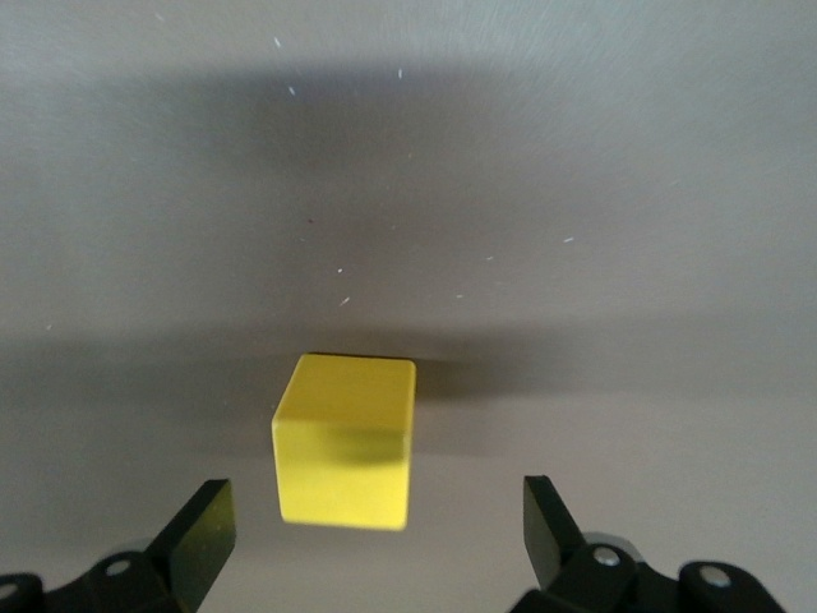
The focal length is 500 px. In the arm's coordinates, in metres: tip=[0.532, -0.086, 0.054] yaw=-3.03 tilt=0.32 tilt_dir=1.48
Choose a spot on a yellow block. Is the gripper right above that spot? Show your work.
Yellow block: pixel (341, 422)
Where the gripper would land: (385, 445)
Error right in the picture ≈ -0.016 m
Error up in the picture ≈ 0.008 m
Picture right, in the arm's axes = (cos(yaw), sin(yaw)) = (cos(-3.03), sin(-3.03)) = (-0.994, -0.111)
Picture up, in the arm's axes = (-sin(yaw), cos(yaw)) = (0.111, -0.994)
Move = error right × picture right + error up × picture up = -0.016 × (-0.994, -0.111) + 0.008 × (0.111, -0.994) = (0.017, -0.006) m
Target = tip + move = (0.532, -0.086) + (0.017, -0.006) = (0.549, -0.092) m
Length of the move = √(0.017² + (-0.006)²) = 0.018 m
Lined up (within 0.02 m)? 0.018 < 0.02, so yes
